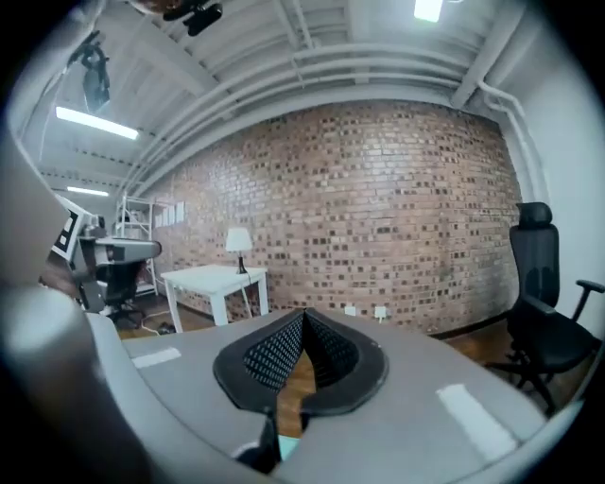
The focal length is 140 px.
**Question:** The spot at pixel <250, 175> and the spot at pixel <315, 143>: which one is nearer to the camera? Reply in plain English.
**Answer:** Going with the spot at pixel <315, 143>.

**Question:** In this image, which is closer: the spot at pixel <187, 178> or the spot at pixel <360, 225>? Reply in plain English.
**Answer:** It looks like the spot at pixel <360, 225> is nearer.

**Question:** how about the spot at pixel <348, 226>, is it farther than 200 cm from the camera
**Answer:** No

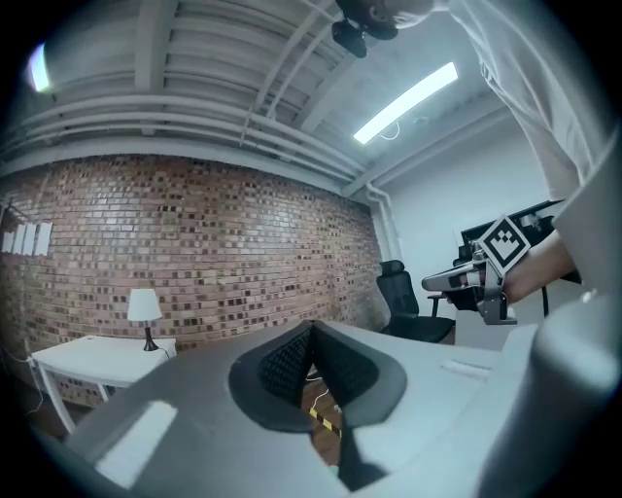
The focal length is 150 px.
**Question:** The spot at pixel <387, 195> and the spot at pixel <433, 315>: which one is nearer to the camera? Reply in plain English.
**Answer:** Going with the spot at pixel <433, 315>.

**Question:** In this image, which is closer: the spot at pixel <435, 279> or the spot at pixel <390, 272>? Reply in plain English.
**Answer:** It looks like the spot at pixel <435, 279> is nearer.

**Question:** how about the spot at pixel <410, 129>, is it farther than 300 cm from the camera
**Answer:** No

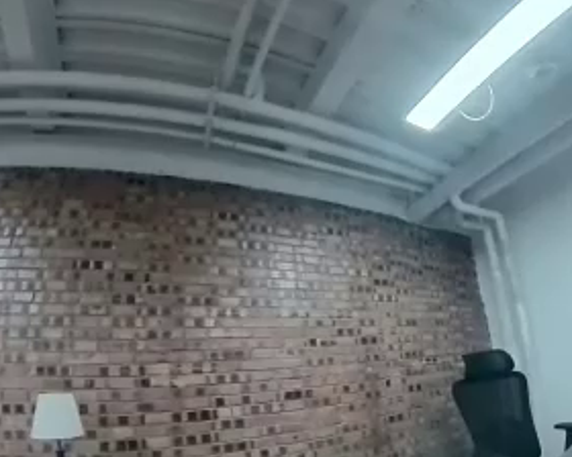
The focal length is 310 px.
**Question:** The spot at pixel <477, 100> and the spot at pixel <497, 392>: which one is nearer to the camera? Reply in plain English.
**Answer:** Going with the spot at pixel <497, 392>.

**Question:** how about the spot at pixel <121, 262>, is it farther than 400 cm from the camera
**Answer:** No

